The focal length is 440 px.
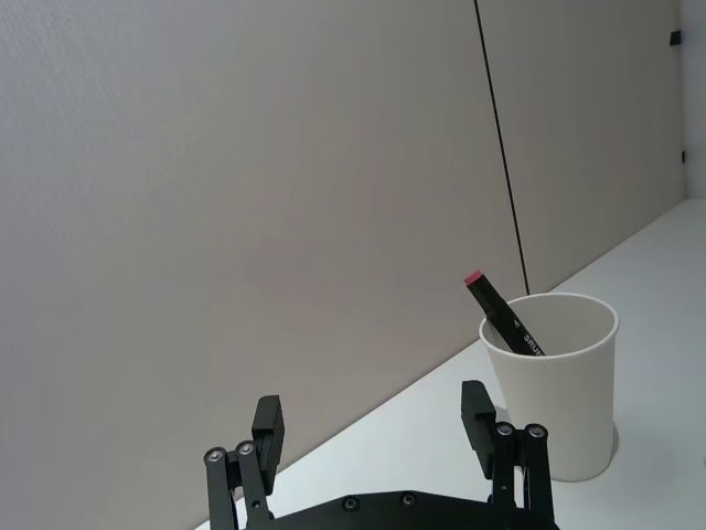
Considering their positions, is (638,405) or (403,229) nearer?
(638,405)

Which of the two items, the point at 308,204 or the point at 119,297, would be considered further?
the point at 308,204

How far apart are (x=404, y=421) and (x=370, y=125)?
0.909ft

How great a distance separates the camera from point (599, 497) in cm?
28.3

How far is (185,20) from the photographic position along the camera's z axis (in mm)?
312

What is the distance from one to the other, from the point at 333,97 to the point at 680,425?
375mm

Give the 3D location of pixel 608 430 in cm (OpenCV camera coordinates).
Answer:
(16.7, 11.2, 28.3)

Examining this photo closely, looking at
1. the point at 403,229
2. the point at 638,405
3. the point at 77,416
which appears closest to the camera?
the point at 77,416

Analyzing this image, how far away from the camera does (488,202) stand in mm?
489

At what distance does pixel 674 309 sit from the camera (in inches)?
18.01

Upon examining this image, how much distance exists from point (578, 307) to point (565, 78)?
35.0 cm

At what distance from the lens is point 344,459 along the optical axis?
378 millimetres

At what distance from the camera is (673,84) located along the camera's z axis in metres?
0.65

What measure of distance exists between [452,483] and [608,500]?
0.340 ft

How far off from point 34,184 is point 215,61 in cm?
15.1

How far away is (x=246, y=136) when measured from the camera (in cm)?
34.5

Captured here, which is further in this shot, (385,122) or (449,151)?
(449,151)

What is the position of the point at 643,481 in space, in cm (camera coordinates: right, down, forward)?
(19.1, 14.7, 28.5)

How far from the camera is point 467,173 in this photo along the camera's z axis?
1.537 feet

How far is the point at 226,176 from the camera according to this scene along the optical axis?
0.34 m

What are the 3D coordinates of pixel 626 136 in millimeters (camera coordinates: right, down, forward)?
(383, -173, 608)

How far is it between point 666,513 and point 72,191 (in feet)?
1.41

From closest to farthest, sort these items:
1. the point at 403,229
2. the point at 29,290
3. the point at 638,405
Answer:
1. the point at 29,290
2. the point at 638,405
3. the point at 403,229
